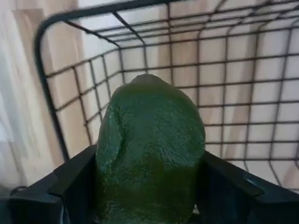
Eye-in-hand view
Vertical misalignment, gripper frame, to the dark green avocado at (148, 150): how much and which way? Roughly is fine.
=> Up by 17 mm.
